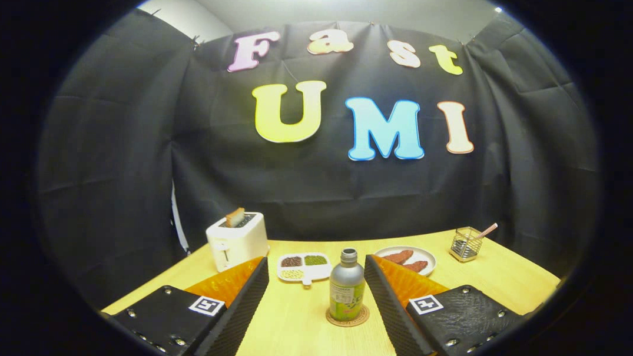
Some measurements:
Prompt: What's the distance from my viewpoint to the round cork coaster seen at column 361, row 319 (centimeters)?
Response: 26.6 cm.

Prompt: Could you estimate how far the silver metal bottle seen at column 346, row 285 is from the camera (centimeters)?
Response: 23.8 cm.

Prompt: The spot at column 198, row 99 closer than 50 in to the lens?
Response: Yes.

